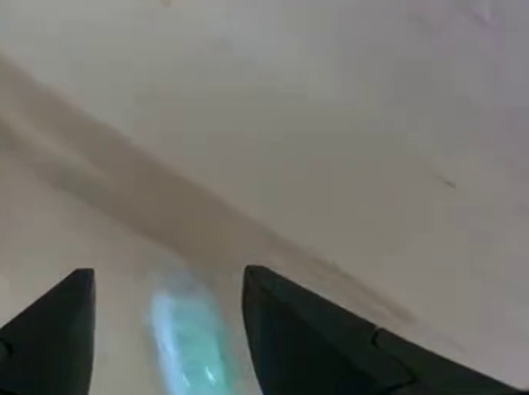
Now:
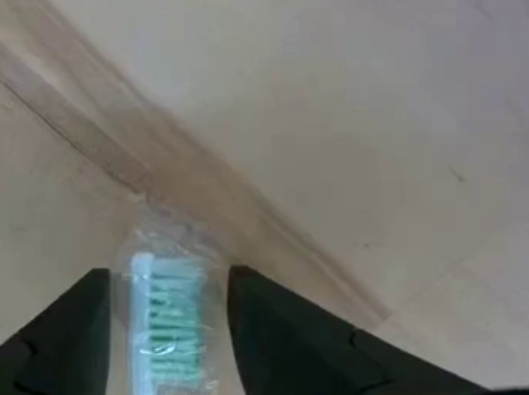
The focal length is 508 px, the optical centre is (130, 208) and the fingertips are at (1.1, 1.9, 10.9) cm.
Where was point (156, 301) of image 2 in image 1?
[181, 335]
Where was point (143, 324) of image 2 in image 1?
[173, 357]
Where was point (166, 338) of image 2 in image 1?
[197, 367]
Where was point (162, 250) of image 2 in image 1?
[178, 286]
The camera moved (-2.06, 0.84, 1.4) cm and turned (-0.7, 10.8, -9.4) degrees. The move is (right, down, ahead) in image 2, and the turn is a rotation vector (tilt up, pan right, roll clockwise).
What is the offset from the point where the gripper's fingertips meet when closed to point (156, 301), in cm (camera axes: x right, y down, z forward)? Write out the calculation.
Same point in image 1: (181, 335)
Lens distortion: small
With the camera's turn undone = (181, 335) rotated by (0.7, -10.8, 9.4) degrees = (64, 328)
Shift in x = 64 − 156 = -92 px
Pixels from centre = 64 − 130 = -66 px
Depth = (focal length × move right − pixels from centre × move ahead) ÷ shift = (508 × (-2.06) − (-66) × 1.4) ÷ (-92) = (-1046.48 − (-92.4)) ÷ (-92) = -954.08 ÷ (-92) = 10.4 cm
Right of the camera = (x − centre x) × depth ÷ focal length = (156 − 130) × 10.4 ÷ 508 = 0.5 cm
Down from the camera = (y − centre y) × depth ÷ focal length = (301 − 208) × 10.4 ÷ 508 = 1.9 cm
From the fingertips = (right, down, depth) − fingertips = (0.5, 1.9, 10.4) − (1.1, 1.9, 10.9) = (-0.6, 0.0, -0.5) cm
Between the fingers? yes
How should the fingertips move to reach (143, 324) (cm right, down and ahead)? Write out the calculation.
Same point in image 1: (173, 357)
Lens distortion: small
With the camera's turn undone = (173, 357) rotated by (0.7, -10.8, 9.4) degrees = (53, 348)
Shift in x = 53 − 143 = -90 px
Pixels from centre = 53 − 130 = -77 px
Depth = (focal length × move right − pixels from centre × move ahead) ÷ shift = (508 × (-2.06) − (-77) × 1.4) ÷ (-90) = (-1046.48 − (-107.8)) ÷ (-90) = -938.68 ÷ (-90) = 10.4 cm
Right of the camera = (x − centre x) × depth ÷ focal length = (143 − 130) × 10.4 ÷ 508 = 0.3 cm
Down from the camera = (y − centre y) × depth ÷ focal length = (324 − 208) × 10.4 ÷ 508 = 2.4 cm
From the fingertips = (right, down, depth) − fingertips = (0.3, 2.4, 10.4) − (1.1, 1.9, 10.9) = (-0.8, 0.5, -0.5) cm
Between the fingers? yes
